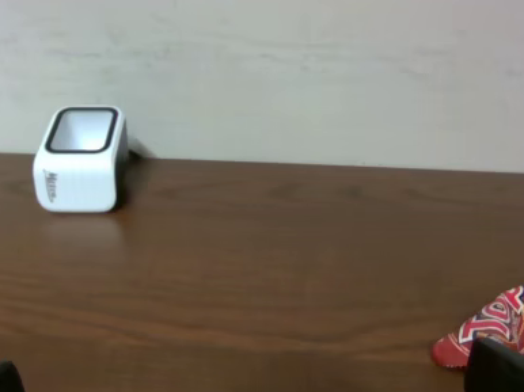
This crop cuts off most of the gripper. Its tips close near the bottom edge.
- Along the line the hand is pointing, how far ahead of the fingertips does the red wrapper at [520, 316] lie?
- 19.0 cm ahead.
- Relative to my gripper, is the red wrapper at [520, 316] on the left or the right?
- Right for the red wrapper at [520, 316].
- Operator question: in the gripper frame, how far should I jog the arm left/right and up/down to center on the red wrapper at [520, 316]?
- Shift 20.8 cm right and 11.7 cm down.
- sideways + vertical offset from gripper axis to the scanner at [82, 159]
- You'd move 16.1 cm left and 5.6 cm down.
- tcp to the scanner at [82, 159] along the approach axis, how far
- 38.3 cm ahead.
